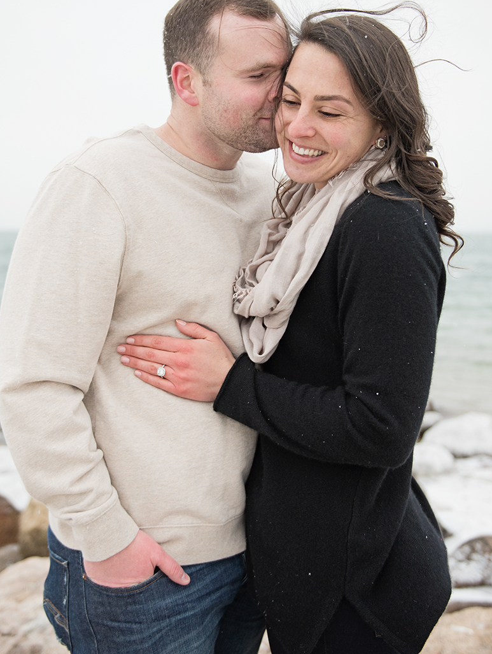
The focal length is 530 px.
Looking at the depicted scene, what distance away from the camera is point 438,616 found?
4.69 feet

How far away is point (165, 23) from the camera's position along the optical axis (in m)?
1.84

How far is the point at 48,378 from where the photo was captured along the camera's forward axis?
1295 mm

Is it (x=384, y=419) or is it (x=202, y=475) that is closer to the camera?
(x=384, y=419)

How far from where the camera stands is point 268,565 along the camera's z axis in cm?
148

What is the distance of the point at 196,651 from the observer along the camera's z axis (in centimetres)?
150

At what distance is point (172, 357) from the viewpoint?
4.80ft

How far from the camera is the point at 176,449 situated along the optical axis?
1.49 metres

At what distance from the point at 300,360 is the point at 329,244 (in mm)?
322

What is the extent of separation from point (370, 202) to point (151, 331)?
2.29 feet

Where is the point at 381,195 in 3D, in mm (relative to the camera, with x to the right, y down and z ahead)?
(320, -311, 1278)

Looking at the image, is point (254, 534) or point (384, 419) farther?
point (254, 534)

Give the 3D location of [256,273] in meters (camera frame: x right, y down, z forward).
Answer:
(0.03, -0.16, 1.57)

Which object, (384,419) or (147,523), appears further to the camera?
(147,523)

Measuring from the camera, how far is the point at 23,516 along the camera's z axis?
366 cm

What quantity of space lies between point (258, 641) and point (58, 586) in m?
0.74

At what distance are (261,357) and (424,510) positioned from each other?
79 cm

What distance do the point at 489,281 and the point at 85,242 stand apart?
72.3ft

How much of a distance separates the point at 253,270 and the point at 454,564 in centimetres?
272

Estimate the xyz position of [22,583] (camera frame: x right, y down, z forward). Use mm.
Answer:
(-1172, 1345, 2743)

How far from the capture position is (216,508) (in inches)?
60.2
